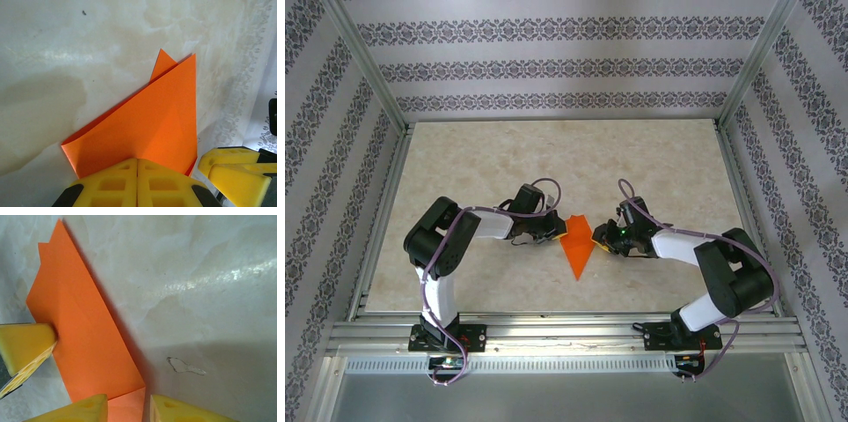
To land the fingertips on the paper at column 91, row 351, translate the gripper 23 millimetres left, 3 millimetres up and 41 millimetres forward.
